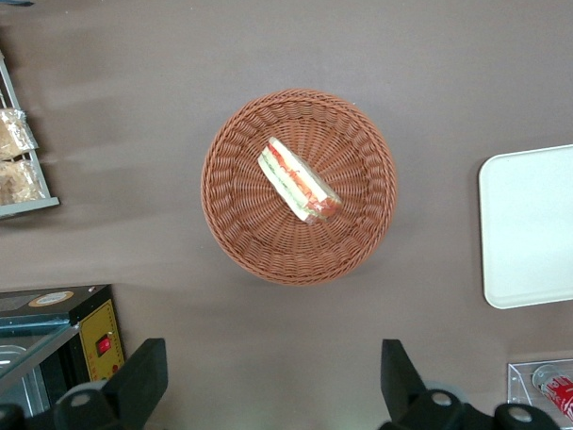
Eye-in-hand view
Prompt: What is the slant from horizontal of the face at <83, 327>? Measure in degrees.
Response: 89 degrees.

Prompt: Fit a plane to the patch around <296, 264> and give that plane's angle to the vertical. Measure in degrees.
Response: 41 degrees.

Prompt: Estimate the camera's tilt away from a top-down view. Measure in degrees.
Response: 10 degrees.

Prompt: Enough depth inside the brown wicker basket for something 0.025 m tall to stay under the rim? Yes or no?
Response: Yes.

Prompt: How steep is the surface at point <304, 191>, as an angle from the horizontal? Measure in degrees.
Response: 37 degrees.

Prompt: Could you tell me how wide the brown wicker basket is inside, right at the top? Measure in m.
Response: 0.274 m.

